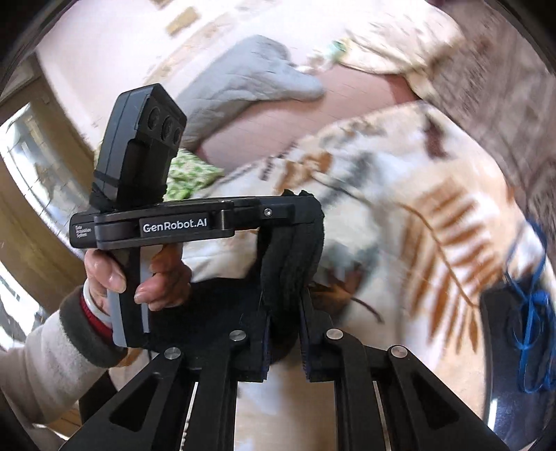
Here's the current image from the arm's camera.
Between the surface at <454, 139> and the surface at <252, 346>, which is further from where the shot was taken?
(1) the surface at <252, 346>
(2) the surface at <454, 139>
=> (2)
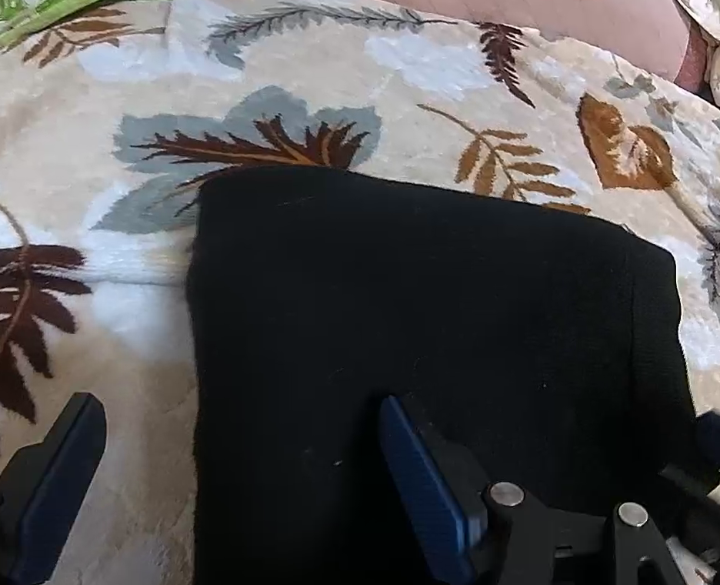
Between the surface at <205, 97> and the surface at <555, 66>, which is further from where the shot was taken?
(1) the surface at <205, 97>
(2) the surface at <555, 66>
=> (2)
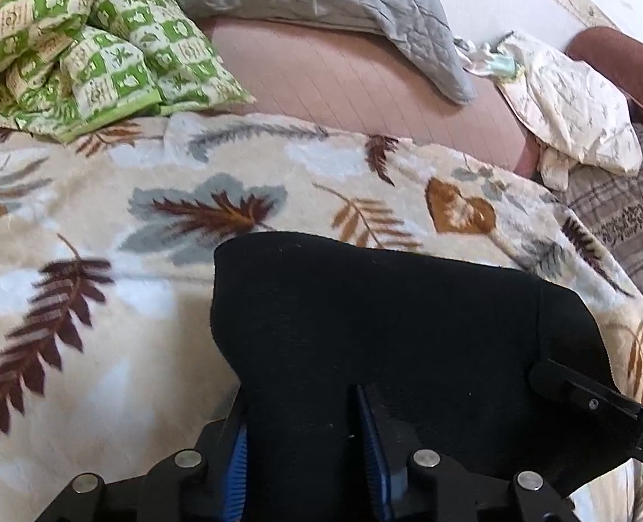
Between the surface at <153, 174> and the surface at <457, 73>, which is further from where the shot was taken?
(1) the surface at <457, 73>
(2) the surface at <153, 174>
=> (1)
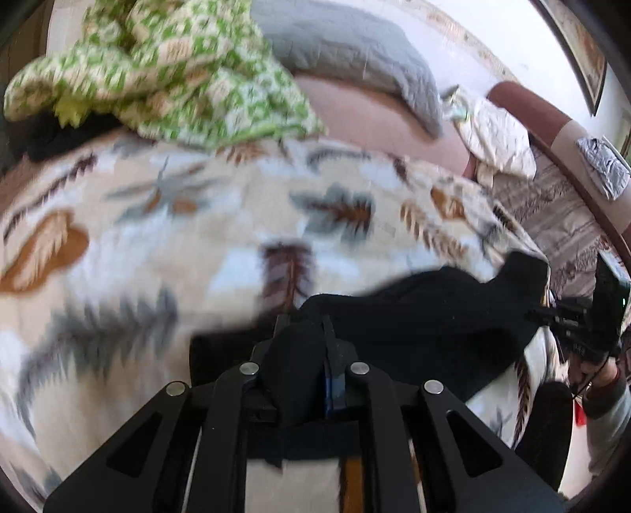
Between the surface at <391, 223> and the surface at <483, 338>, which is further from where the shot was taken?
(1) the surface at <483, 338>
(2) the surface at <391, 223>
=> (2)
